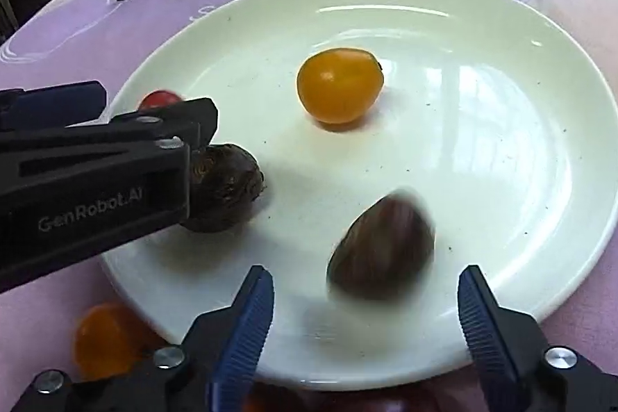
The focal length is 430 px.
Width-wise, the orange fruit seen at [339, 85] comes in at 42 millimeters.
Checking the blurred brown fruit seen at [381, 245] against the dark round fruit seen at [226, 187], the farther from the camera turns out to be the dark round fruit.
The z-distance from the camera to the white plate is 220 millimeters.
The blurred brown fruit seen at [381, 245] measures 29 millimeters across.
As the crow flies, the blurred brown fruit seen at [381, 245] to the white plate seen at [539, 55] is 153 millimeters.
